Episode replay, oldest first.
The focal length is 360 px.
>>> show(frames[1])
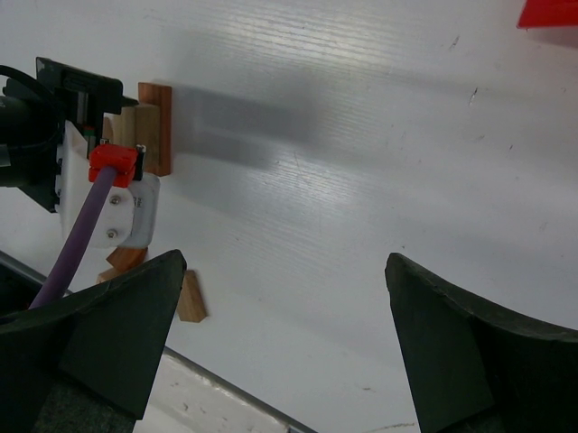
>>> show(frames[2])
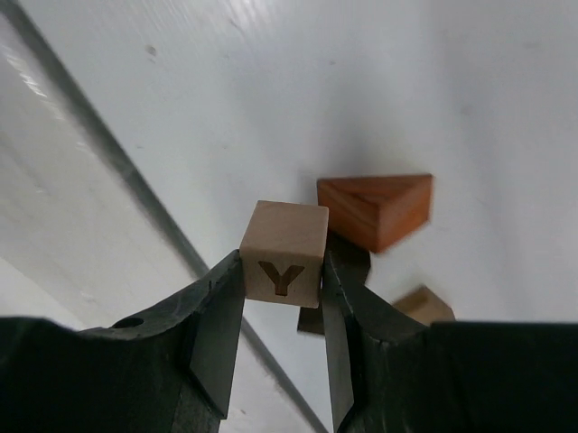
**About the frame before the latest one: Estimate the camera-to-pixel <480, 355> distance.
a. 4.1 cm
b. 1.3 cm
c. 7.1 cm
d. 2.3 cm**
c. 7.1 cm

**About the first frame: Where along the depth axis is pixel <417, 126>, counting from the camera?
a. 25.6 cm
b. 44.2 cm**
a. 25.6 cm

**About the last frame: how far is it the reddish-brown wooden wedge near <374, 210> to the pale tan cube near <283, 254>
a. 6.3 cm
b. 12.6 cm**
a. 6.3 cm

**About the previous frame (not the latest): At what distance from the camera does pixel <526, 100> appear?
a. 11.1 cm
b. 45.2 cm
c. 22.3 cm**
c. 22.3 cm

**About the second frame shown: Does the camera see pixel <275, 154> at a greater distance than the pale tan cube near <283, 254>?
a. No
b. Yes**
b. Yes

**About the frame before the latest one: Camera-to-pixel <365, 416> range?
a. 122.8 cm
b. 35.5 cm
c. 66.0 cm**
b. 35.5 cm

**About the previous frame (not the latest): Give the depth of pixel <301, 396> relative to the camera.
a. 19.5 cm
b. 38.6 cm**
b. 38.6 cm

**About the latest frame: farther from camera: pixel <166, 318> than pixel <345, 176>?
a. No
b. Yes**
a. No

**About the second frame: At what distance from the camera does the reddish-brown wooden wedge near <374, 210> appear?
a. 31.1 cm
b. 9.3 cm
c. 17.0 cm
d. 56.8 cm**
c. 17.0 cm

